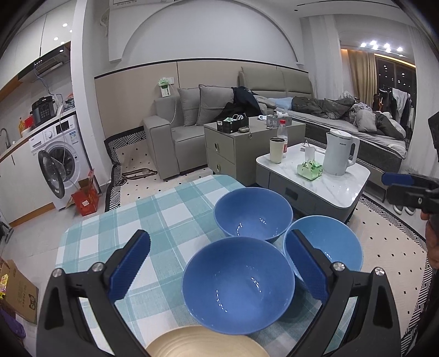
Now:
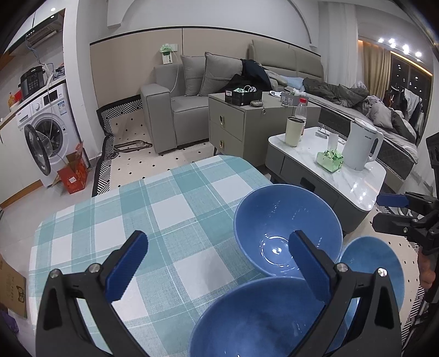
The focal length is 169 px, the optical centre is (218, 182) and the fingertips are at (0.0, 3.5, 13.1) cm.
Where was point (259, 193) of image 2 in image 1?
[232, 194]
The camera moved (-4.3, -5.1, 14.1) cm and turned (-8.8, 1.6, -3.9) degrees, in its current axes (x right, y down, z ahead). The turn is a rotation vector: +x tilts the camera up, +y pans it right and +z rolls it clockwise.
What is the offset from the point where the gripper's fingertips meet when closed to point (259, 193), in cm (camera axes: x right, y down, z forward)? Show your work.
In image 1: (232, 194)
Lens distortion: small
With the camera's turn undone = (232, 194) rotated by (8.8, -1.6, 3.9) degrees = (227, 169)
Parallax in x = 227 − 259 = -32 px
Pixels from centre = 227 − 218 = 9 px
Depth = (focal length × move right − pixels from centre × move ahead) / parallax = (169 × (-4.3) − 9 × 14.1) / (-32) = (-726.7 − 126.9) / (-32) = -853.6 / (-32) = 26.7 cm
Right of the camera = (x − centre x) × depth / focal length = (259 − 218) × 26.7 / 169 = 6.5 cm
Down from the camera = (y − centre y) × depth / focal length = (193 − 182) × 26.7 / 169 = 1.7 cm
From the fingertips = (right, down, depth) − fingertips = (6.5, 1.7, 26.7) − (0.0, 3.5, 13.1) = (6.5, -1.8, 13.6) cm
If I closed now, would that point be between the fingertips? no
